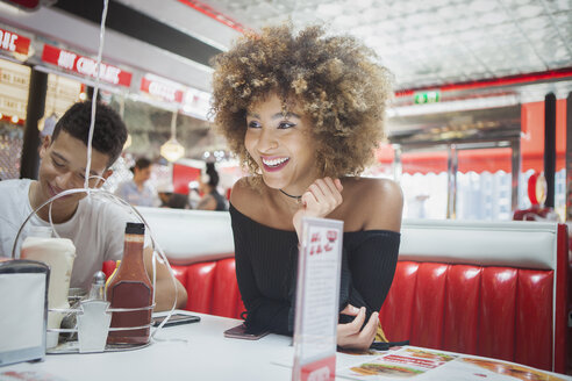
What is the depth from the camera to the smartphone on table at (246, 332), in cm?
115.9
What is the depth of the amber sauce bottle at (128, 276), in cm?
100.0
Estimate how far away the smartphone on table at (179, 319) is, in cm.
131.5
